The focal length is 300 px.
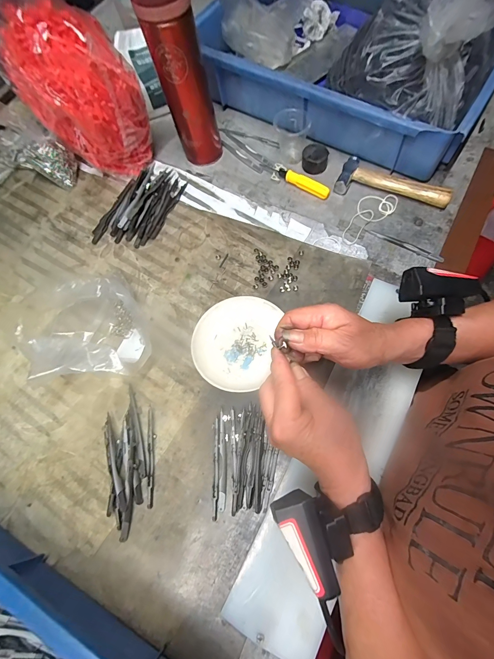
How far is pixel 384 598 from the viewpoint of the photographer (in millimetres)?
188

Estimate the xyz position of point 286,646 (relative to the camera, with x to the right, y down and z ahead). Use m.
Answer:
(0.035, 0.287, 0.237)

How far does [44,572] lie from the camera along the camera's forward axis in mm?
279

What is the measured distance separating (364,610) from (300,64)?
30.34 inches

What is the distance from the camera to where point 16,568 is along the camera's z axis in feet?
0.84

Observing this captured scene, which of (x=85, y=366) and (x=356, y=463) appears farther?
(x=85, y=366)

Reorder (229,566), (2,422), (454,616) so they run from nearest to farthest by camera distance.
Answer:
1. (454,616)
2. (229,566)
3. (2,422)

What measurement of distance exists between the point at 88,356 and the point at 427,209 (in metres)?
0.48

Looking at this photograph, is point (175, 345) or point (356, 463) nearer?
point (356, 463)

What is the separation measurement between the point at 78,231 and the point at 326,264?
35.8cm

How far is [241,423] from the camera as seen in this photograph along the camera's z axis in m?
0.33

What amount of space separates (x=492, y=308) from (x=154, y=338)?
1.236ft

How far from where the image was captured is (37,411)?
38.0 cm

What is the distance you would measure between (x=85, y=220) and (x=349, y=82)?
41.6 cm

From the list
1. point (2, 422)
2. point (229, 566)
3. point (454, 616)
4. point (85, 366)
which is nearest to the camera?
point (454, 616)

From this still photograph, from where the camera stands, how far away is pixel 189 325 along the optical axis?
0.40 meters

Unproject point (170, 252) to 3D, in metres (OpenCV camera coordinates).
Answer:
(-0.102, -0.101, 0.457)

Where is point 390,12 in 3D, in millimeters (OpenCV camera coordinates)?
(174, -368, 394)

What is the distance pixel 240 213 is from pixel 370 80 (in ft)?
0.73

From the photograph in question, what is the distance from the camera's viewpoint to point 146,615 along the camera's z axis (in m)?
0.27

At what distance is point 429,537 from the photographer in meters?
0.18

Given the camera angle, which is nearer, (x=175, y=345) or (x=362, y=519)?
(x=362, y=519)

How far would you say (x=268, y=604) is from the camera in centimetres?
25.2
